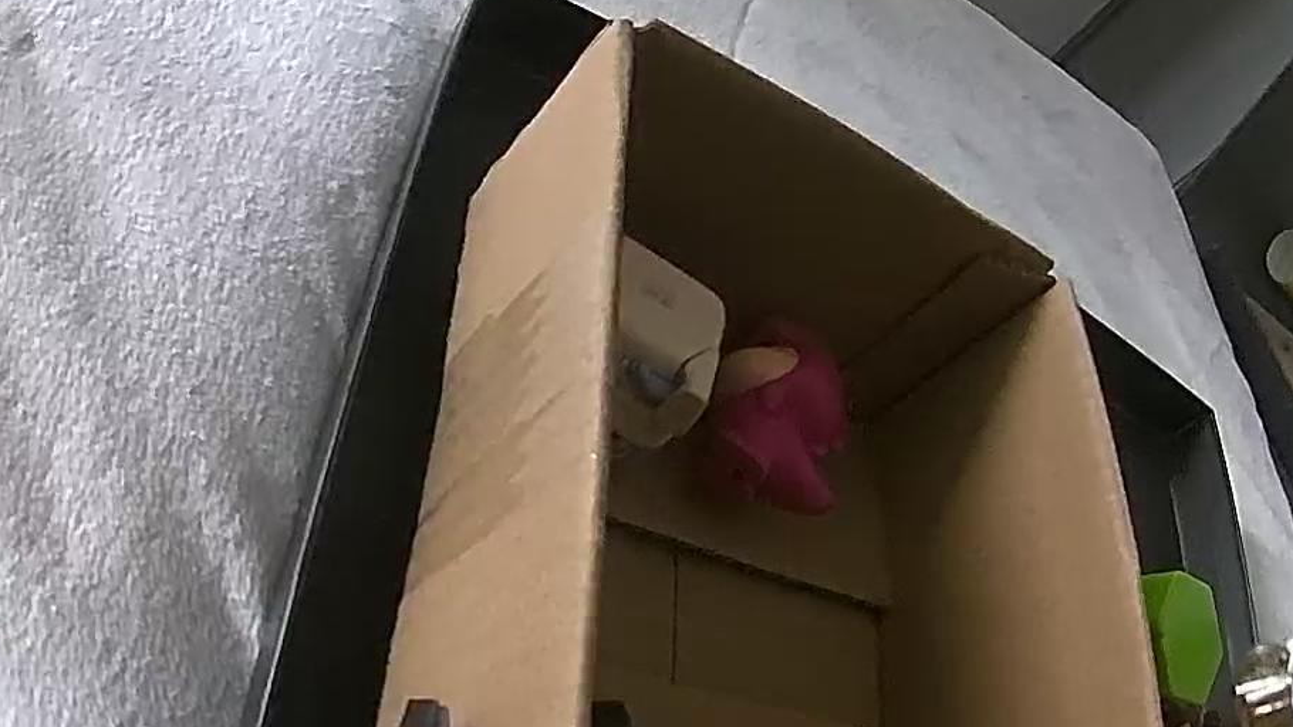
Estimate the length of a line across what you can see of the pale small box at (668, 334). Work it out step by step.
True size ≈ 4.5 cm
Edge pixels: (662, 445), (673, 266)
Size in pixels = √((673 - 662)² + (445 - 266)²) = 179 px
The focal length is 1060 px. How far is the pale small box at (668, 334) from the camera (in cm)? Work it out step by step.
Distance = focal length · true size / size in pixels = 1060 · 4.5 / 179 = 26.6 cm
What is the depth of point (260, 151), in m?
0.286
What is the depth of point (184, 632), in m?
0.216
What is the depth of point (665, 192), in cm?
26.3
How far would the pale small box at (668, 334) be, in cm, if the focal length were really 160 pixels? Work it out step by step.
Distance = focal length · true size / size in pixels = 160 · 4.5 / 179 = 4.0 cm
